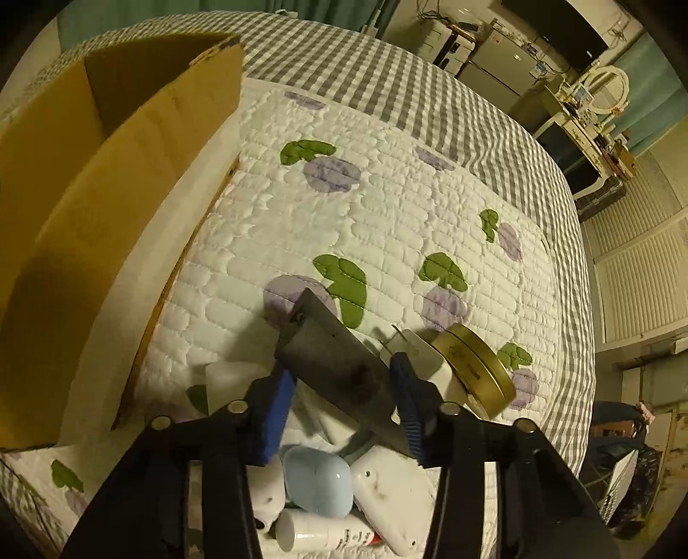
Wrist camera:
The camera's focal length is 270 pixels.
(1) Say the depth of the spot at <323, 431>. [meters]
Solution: About 0.135 m.
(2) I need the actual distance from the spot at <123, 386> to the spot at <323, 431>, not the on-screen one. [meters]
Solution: 0.126 m
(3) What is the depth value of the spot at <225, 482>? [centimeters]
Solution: It's roughly 4.8 cm from the lens.
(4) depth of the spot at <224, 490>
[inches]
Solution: Roughly 1.8 in.
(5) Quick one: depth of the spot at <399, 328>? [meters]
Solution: About 0.179 m.
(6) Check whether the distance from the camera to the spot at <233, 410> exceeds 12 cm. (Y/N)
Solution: N
